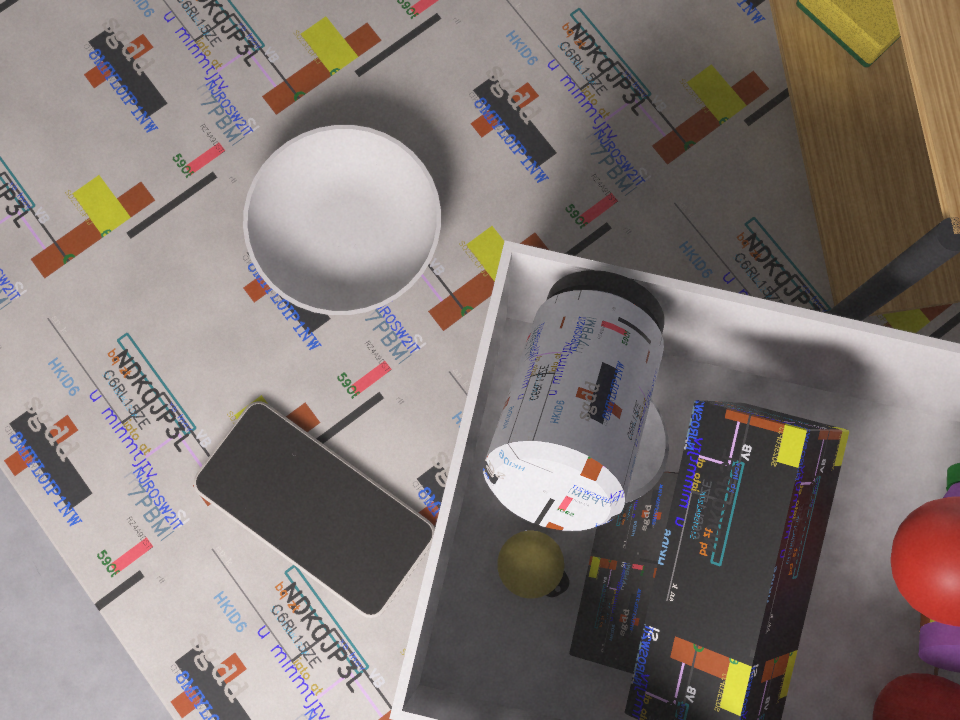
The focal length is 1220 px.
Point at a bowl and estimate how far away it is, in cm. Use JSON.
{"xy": [342, 220], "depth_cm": 84.1}
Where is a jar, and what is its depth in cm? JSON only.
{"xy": [578, 403], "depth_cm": 59.9}
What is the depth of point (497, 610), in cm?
79.4
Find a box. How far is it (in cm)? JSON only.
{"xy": [736, 565], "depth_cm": 65.0}
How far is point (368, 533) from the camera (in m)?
0.80
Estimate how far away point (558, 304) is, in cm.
64.9
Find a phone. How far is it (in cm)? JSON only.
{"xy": [315, 509], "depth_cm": 80.1}
